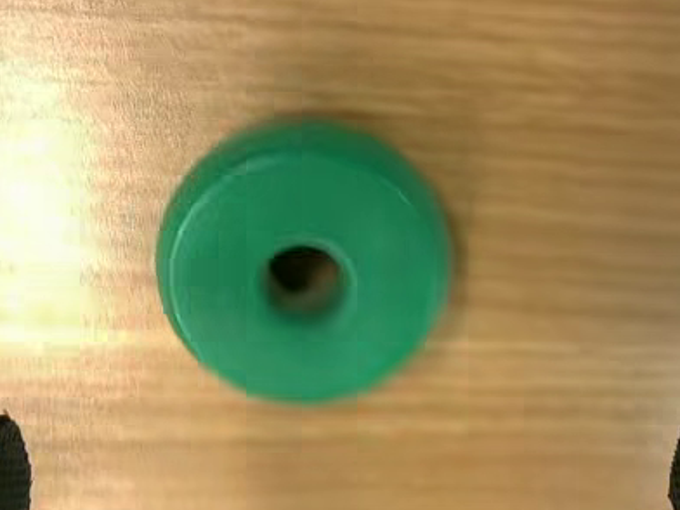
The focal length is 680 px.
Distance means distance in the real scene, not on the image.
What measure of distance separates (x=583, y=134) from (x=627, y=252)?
0.097 feet

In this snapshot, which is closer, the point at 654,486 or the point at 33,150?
the point at 33,150

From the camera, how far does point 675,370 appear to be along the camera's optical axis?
16.0 centimetres

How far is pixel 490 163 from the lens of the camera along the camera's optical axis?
0.14 m

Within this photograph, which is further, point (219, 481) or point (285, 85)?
point (219, 481)

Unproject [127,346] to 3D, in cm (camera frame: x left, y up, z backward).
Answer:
(4.8, -2.1, -15.5)

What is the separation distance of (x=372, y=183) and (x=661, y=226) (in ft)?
0.23

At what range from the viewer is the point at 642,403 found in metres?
0.16

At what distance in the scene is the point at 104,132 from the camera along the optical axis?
138mm

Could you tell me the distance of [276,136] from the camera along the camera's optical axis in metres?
0.13

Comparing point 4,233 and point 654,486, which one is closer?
point 4,233

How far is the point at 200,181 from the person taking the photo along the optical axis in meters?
0.13

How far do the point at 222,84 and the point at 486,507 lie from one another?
121 mm

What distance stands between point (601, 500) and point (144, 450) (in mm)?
114

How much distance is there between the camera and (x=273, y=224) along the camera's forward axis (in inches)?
4.88

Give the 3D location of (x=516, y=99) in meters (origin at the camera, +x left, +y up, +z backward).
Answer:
(-0.036, 0.032, -0.137)

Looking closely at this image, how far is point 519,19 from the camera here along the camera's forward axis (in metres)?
0.13
